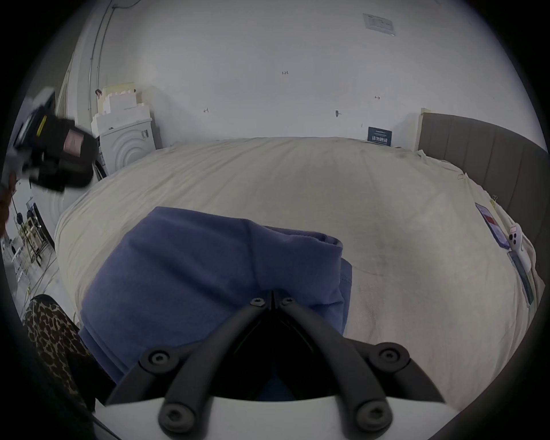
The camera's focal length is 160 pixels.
The camera is separated from the point at column 351, row 324 by 103 mm.
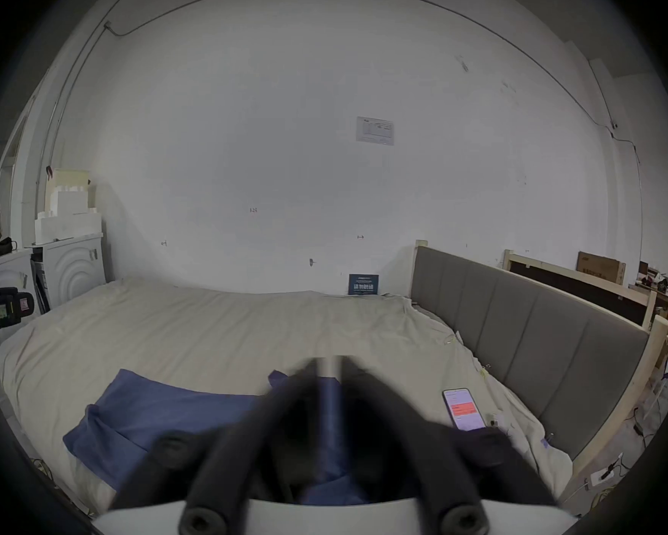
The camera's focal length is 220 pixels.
The camera is separated from the point at column 191, row 235 by 1113 mm.
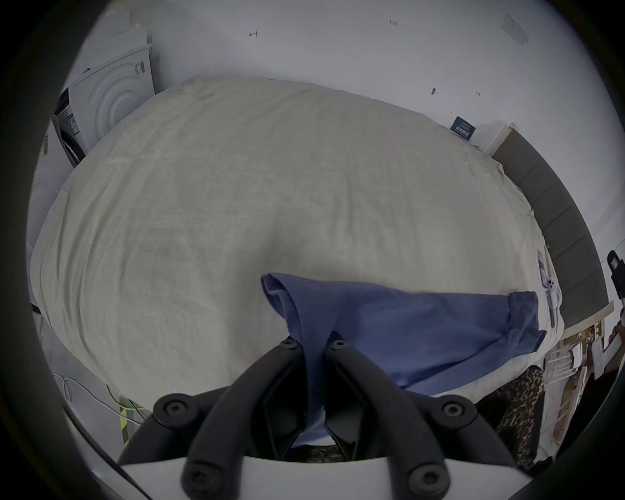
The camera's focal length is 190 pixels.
The camera is separated from the point at column 448, row 236 by 315 mm.
